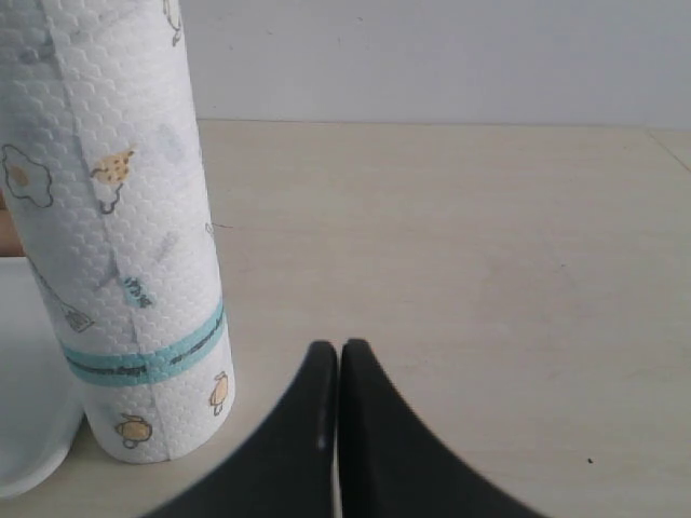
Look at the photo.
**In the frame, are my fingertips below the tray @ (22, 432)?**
No.

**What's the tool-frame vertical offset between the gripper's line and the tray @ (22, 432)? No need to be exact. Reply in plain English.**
Nudge it 13 centimetres down.

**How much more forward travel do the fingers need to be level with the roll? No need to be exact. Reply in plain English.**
Around 10 centimetres forward.

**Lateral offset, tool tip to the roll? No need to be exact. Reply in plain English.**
Roughly 9 centimetres left.

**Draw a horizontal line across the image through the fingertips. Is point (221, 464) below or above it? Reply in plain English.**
Point (221, 464) appears below the fingertips in the image.

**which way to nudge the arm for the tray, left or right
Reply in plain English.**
Left!

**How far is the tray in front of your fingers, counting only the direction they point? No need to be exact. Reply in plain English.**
14 centimetres along the approach axis.

